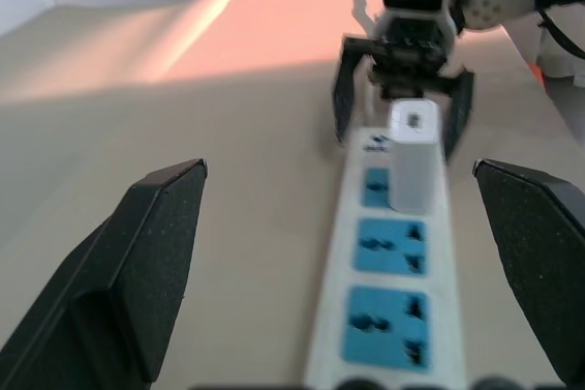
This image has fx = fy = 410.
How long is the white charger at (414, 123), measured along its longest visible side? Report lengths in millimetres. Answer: 65
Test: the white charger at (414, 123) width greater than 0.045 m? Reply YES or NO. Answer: NO
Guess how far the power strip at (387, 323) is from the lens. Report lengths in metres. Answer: 0.185
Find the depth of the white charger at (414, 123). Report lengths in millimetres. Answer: 221
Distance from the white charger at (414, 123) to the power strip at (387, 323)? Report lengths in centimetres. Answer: 10.2
